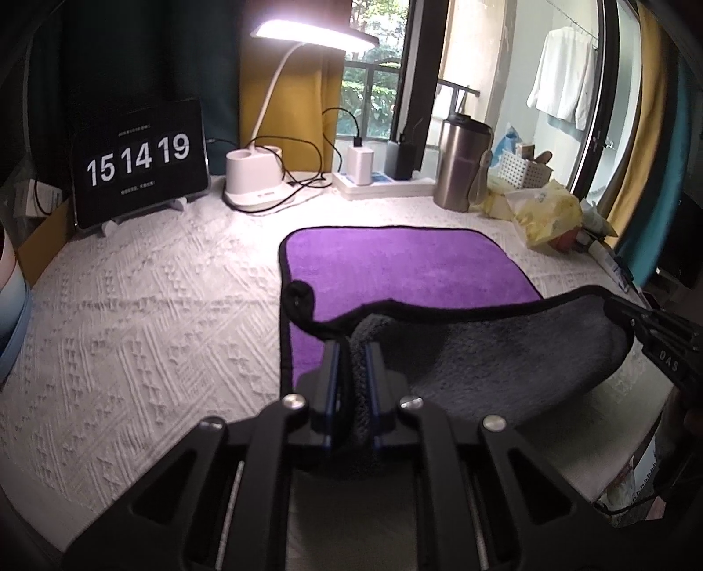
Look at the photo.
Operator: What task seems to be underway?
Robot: Folding a cloth.
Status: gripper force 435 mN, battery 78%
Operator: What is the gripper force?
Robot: 435 mN
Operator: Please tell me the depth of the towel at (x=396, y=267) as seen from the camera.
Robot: In this image, the depth of the towel at (x=396, y=267) is roughly 285 mm.
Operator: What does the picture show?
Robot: A gripper holds a purple and grey cloth with black edging on a table covered in a white textured cloth, with a lamp, a clock display and a tumbler behind it.
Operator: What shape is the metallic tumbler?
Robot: It is roughly cylindrical.
